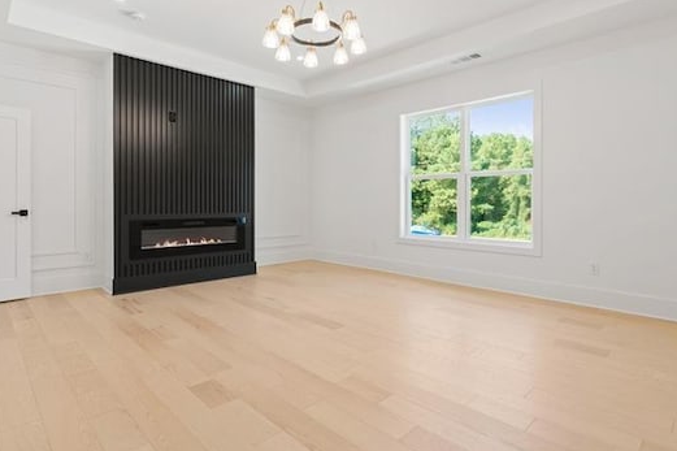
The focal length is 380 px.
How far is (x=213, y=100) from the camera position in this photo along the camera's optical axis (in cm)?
529

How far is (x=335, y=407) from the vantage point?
2.04 meters

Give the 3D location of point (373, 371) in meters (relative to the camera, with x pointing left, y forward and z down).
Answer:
(-0.22, 2.50, 0.93)

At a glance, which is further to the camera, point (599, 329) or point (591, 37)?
point (591, 37)

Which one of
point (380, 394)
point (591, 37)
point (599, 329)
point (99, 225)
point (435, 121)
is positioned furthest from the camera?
point (435, 121)

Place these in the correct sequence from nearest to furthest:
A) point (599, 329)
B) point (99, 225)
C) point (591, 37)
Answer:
point (599, 329) → point (591, 37) → point (99, 225)

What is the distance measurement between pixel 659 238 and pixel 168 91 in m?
5.71

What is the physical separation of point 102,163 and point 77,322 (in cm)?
218

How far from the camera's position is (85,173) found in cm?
462

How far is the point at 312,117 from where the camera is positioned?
23.5ft

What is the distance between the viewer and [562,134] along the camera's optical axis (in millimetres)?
4283

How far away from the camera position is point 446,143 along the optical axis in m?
5.46

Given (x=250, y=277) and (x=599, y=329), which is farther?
(x=250, y=277)

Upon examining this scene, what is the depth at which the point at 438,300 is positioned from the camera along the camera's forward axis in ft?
14.1

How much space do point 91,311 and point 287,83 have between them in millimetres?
4254

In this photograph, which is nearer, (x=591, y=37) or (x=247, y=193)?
(x=591, y=37)

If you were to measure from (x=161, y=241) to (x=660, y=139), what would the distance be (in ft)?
18.4

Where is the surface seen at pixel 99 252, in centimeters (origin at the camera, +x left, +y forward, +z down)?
(304, 474, 34)

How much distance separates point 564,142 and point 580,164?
11.8 inches

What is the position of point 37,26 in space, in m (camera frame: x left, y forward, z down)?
(3.08, 3.68, -2.03)

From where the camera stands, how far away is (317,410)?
6.61 ft

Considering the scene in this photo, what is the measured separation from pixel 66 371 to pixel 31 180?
294 cm

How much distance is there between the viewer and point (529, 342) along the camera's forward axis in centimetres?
305
